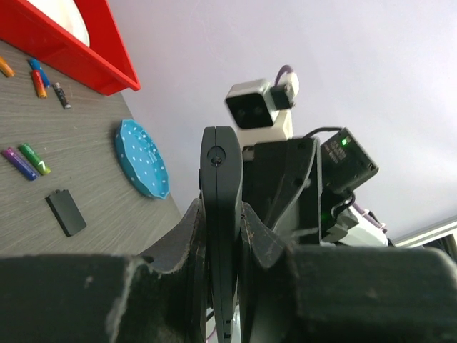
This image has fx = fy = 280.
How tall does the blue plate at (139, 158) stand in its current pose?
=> ~1.0 inches
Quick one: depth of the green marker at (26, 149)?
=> ~12.9 inches
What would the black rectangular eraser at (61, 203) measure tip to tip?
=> ~2.3 inches
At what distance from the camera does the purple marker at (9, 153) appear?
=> ~11.8 inches
